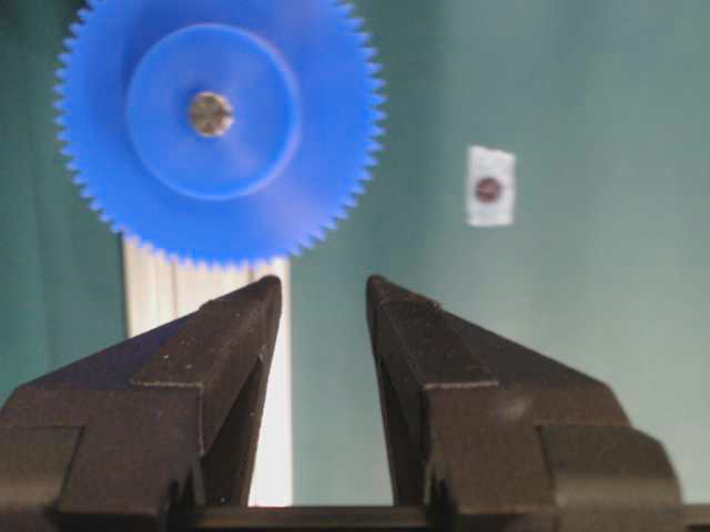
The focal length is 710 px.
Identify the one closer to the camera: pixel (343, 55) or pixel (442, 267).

pixel (343, 55)

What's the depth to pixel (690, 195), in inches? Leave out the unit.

11.2

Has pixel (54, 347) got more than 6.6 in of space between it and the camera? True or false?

True.

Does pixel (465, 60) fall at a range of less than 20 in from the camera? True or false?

True.

